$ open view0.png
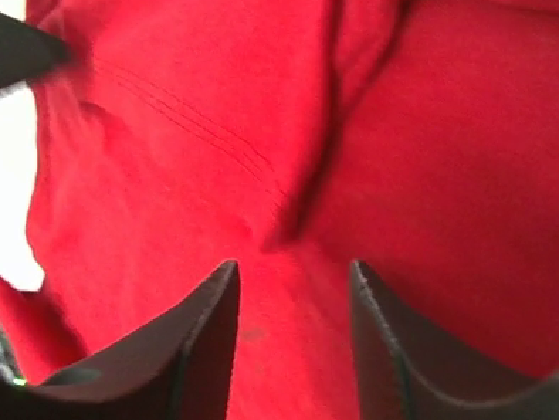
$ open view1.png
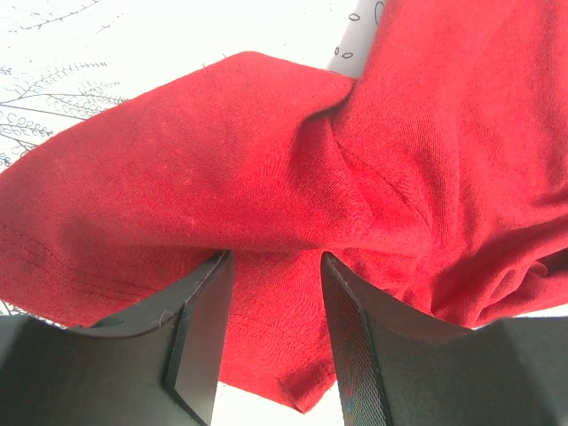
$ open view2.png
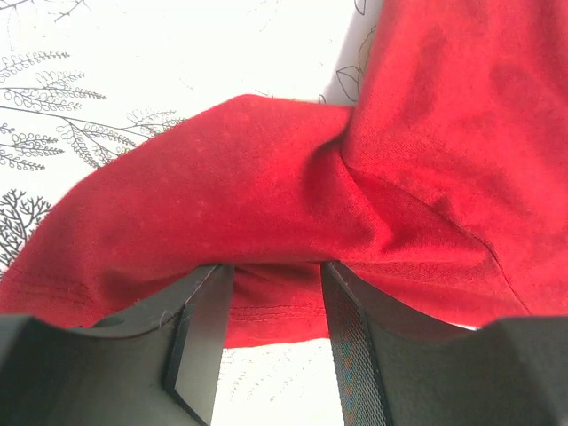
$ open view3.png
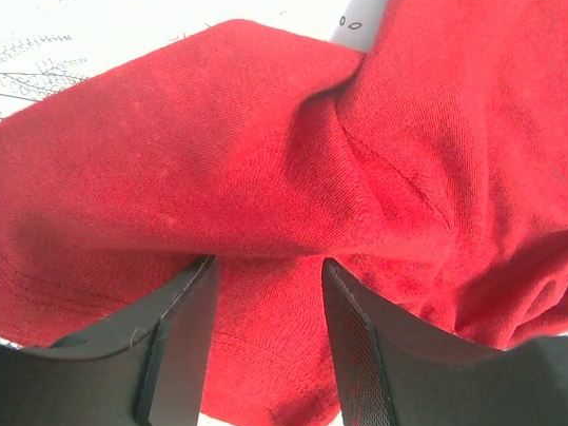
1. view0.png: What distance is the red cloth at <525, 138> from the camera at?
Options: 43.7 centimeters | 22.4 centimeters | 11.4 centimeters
11.4 centimeters
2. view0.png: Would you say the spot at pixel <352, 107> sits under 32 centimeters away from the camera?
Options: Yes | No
Yes
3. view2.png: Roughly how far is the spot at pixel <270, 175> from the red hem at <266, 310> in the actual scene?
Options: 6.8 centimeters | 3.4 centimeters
6.8 centimeters
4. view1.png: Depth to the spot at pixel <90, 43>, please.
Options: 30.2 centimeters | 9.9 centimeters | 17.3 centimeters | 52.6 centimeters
9.9 centimeters
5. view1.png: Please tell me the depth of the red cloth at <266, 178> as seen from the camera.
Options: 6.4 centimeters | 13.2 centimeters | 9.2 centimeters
13.2 centimeters
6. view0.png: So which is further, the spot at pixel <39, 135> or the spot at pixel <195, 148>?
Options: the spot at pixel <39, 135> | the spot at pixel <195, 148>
the spot at pixel <39, 135>
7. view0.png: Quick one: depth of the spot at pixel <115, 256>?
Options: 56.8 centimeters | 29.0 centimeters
29.0 centimeters
